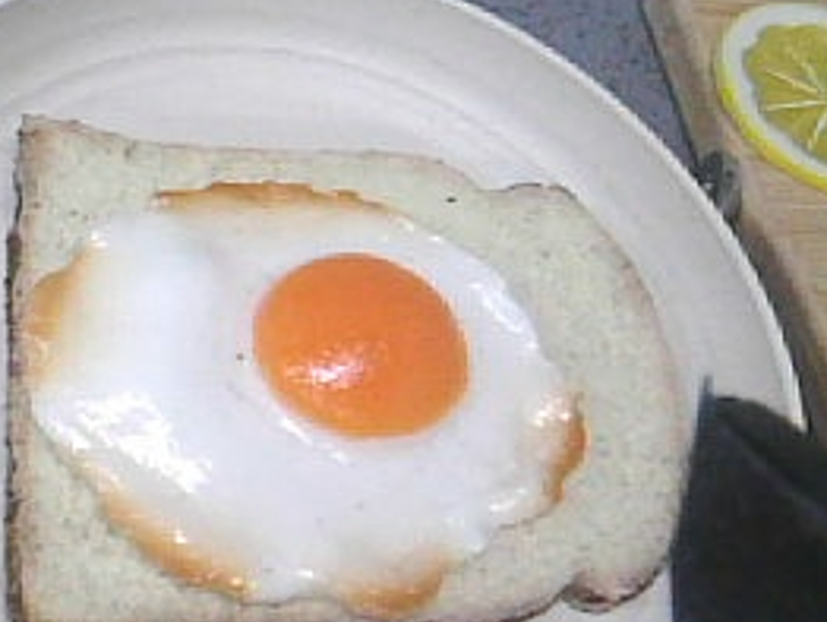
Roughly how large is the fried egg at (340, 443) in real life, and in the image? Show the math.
True span ≈ 8.9 cm
Opposite edges: (156, 203), (442, 576)
Span in the image = √((442 − 156)² + (576 − 203)²) = 470 px
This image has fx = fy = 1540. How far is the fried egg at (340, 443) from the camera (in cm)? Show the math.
Depth = focal length × true span / span in the image = 1540 × 8.9 / 470 = 29.2 cm
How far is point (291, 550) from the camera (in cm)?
27.1
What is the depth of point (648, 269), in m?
0.34
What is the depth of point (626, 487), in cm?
30.2
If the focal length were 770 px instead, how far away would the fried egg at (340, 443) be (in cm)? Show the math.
Depth = focal length × true span / span in the image = 770 × 8.9 / 470 = 14.6 cm
